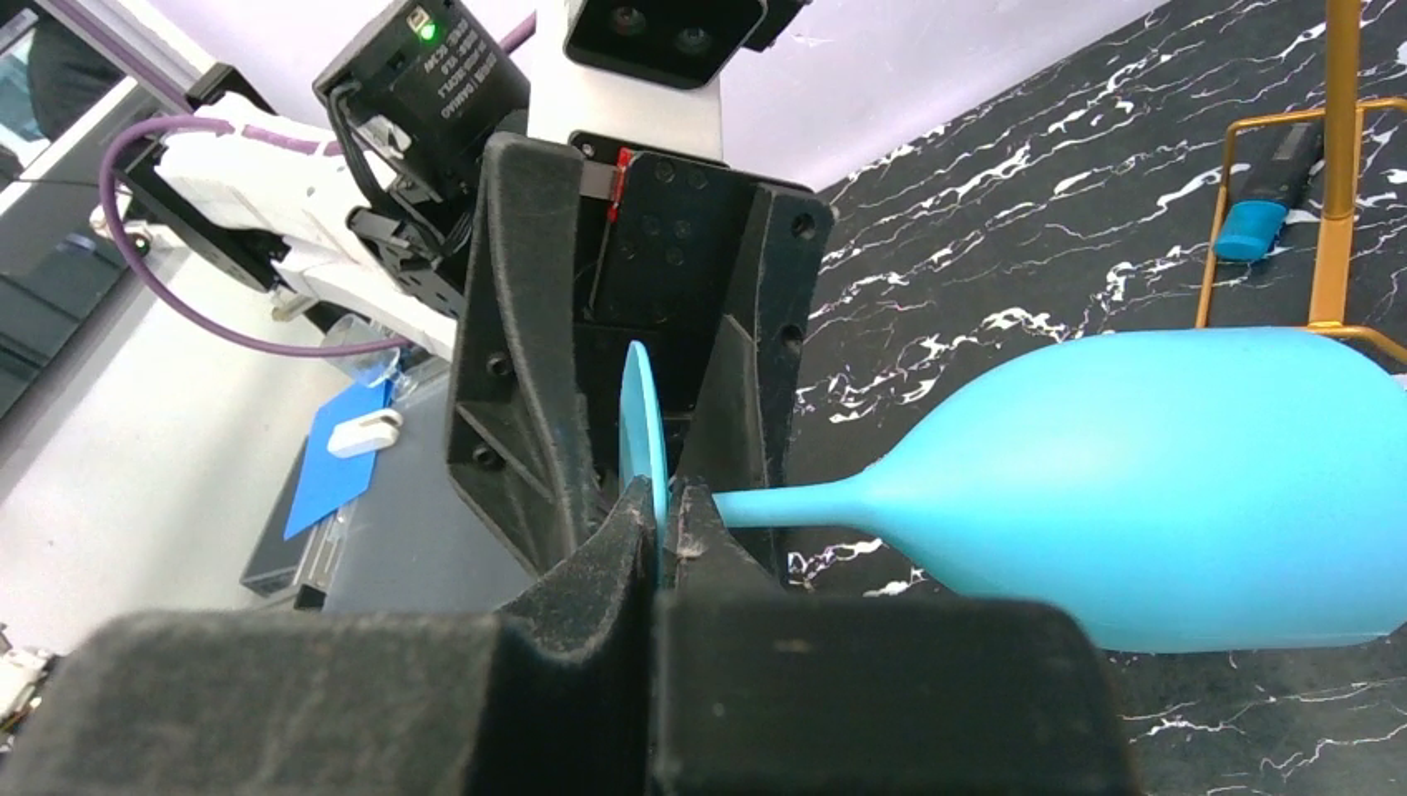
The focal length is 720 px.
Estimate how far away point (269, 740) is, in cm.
2.9
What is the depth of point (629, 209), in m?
0.197
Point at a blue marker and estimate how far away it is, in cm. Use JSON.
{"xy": [1268, 198], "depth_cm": 40.6}
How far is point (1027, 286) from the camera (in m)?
0.487
